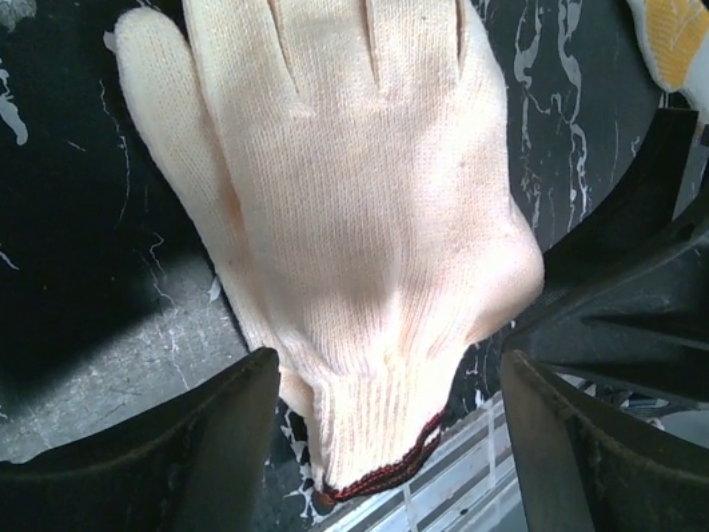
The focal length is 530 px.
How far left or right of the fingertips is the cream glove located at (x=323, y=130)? 2.0 cm to the left.
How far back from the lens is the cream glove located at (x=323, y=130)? Approximately 15.5 cm.
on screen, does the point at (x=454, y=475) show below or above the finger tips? Below.
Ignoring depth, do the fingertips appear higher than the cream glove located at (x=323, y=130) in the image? No.
